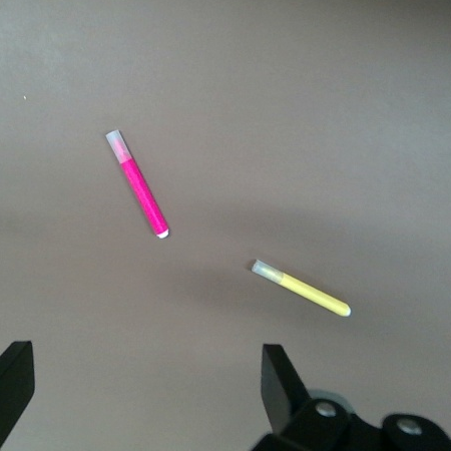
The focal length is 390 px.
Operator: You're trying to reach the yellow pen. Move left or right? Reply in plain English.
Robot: From what I can see, right.
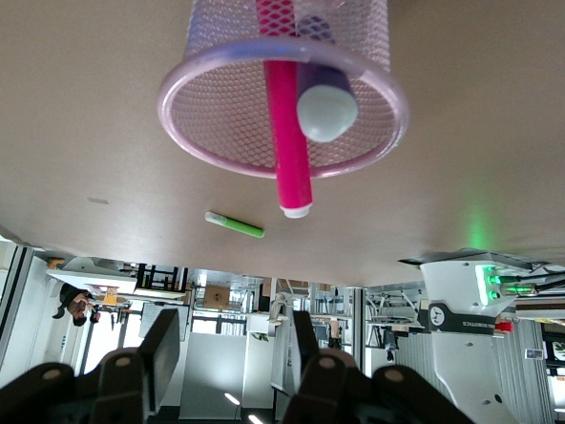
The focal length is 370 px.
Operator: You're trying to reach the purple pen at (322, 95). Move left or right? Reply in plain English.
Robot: From what I can see, right.
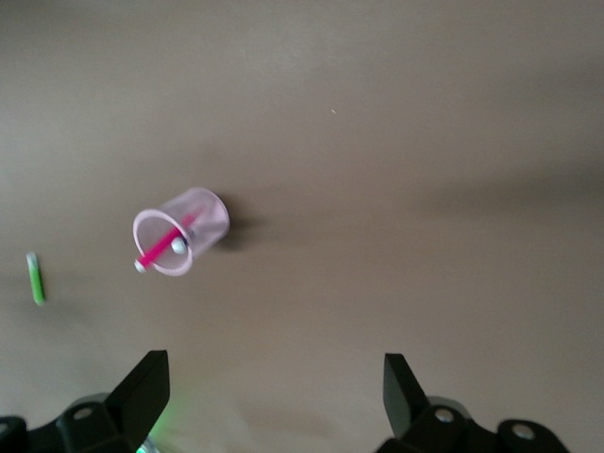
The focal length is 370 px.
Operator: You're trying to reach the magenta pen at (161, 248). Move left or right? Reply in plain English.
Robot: From what I can see, left.
